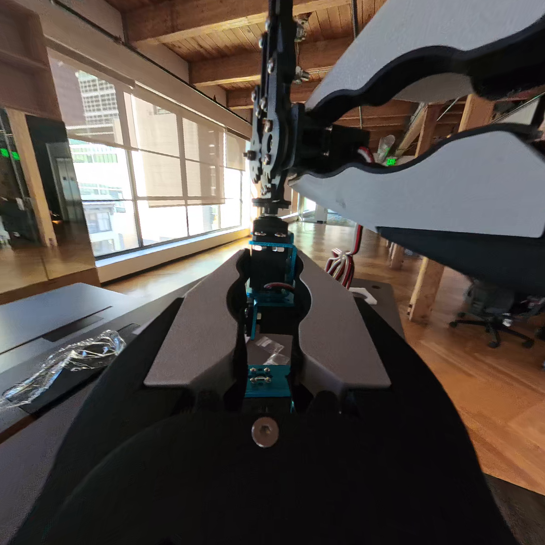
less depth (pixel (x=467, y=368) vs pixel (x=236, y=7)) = pixel (x=467, y=368)
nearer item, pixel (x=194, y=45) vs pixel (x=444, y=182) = pixel (x=444, y=182)
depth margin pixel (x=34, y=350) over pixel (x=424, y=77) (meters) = 0.985
